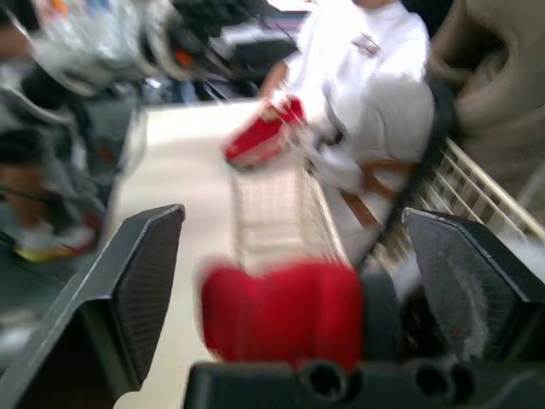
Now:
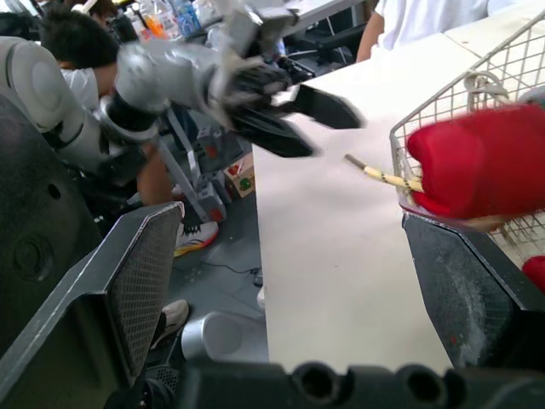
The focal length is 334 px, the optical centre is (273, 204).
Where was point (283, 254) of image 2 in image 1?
hidden
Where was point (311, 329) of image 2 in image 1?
hidden
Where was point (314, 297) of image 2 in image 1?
hidden
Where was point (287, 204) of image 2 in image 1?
hidden
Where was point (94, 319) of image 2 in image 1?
on the gripper
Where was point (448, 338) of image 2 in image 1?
on the gripper
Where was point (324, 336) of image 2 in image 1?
hidden
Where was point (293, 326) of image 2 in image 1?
hidden
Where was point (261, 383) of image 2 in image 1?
on the gripper
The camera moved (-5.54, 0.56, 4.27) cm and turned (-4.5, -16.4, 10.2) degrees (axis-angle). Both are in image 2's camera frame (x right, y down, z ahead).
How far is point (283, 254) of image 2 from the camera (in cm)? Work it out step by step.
Match in image 1: hidden, so can't triangulate
Depth by eye ~ 36.2 cm
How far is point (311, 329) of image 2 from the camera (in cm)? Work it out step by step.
Match in image 1: hidden, so can't triangulate
Depth by eye ~ 28.7 cm
